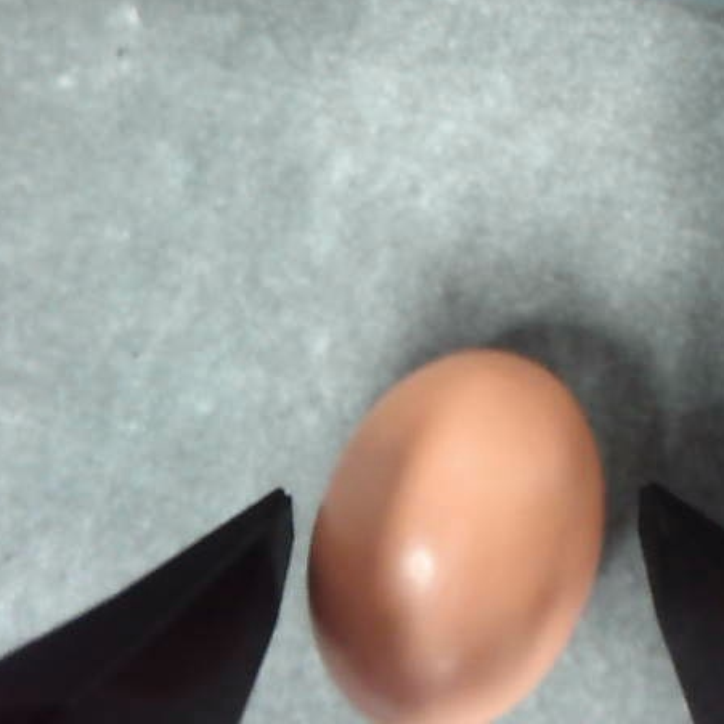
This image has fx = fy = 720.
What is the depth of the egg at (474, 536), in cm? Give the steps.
Actual size ~ 4.3 cm
Edges: (313, 536), (602, 536)
Size in the image = 602 - 313 = 289 px
Distance = focal length * actual size / size in the image = 720 * 4.3 / 289 = 10.7 cm
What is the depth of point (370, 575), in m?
0.096
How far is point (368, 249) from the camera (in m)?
0.143
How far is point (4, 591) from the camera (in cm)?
15.5
